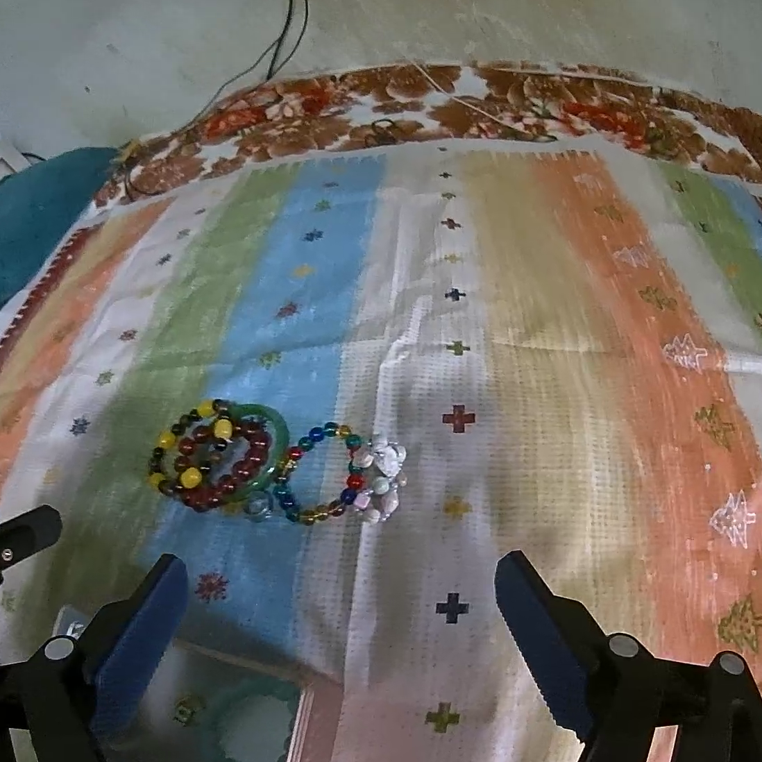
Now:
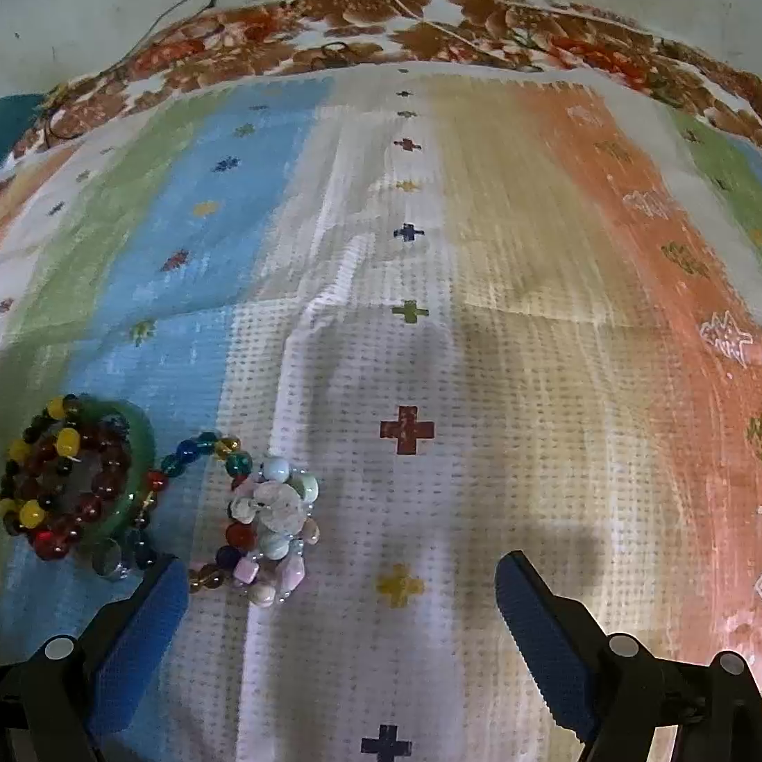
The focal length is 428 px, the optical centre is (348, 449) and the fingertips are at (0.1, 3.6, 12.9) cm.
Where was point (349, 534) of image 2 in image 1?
[425, 480]
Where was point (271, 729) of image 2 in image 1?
[374, 606]
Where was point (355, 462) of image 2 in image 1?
[428, 438]
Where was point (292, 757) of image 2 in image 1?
[388, 625]
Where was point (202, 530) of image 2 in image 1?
[328, 483]
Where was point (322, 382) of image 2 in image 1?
[404, 392]
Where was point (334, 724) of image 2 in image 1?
[419, 594]
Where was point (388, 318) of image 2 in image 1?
[444, 353]
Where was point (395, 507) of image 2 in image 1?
[452, 464]
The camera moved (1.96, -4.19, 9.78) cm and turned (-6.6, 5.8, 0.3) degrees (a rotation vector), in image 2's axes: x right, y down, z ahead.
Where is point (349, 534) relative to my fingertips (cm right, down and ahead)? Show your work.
In image 1: (425, 480)
Lens distortion: small
Without the rotation = (425, 480) rotated by (6.6, -5.8, -0.3) degrees = (381, 430)
Parallax in y = 430 - 534 = -104 px
Pixels from centre = 430 - 449 = -19 px
Depth = (focal length · move down - pixels from centre · move ahead) / parallax = (428 · (-4.19) - (-19) · 9.78) / (-104) = (-1793.32 - (-185.82)) / (-104) = -1607.5 / (-104) = 15.5 cm
Right of the camera = (x - centre x) · depth / focal length = (349 - 348) · 15.5 / 428 = 0.0 cm
Down from the camera = (y - centre y) · depth / focal length = (534 - 449) · 15.5 / 428 = 3.1 cm
From the fingertips = (right, down, depth) - fingertips = (0.0, 3.1, 15.5) - (0.1, 3.6, 12.9) = (-0.1, -0.5, 2.6) cm
Would closing now pinch that exact spot? no
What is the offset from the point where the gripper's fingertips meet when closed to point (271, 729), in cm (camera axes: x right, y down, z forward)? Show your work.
In image 1: (374, 606)
Lens distortion: too large to triangulate
Estimated depth ≈ 12.6 cm
Right of the camera ≈ -2.7 cm
Down from the camera ≈ 9.9 cm
From the fingertips = (right, down, depth) - fingertips = (-2.7, 9.9, 12.6) - (0.1, 3.6, 12.9) = (-2.8, 6.3, -0.3) cm
Would closing now pinch that exact spot? no
